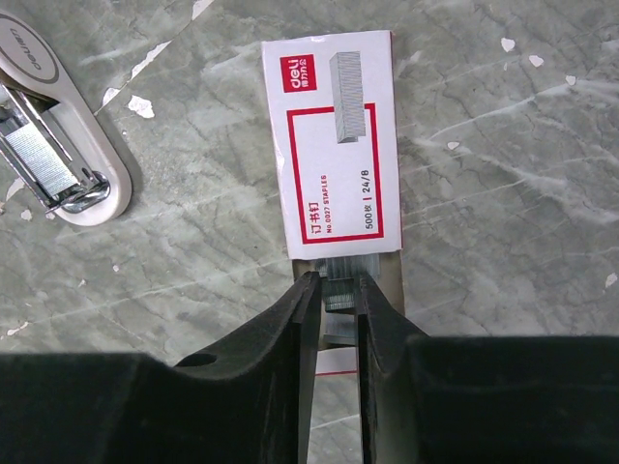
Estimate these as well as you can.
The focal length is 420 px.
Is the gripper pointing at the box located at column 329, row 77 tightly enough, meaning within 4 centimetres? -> No
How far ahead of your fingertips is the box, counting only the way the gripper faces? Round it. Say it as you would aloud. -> Three centimetres
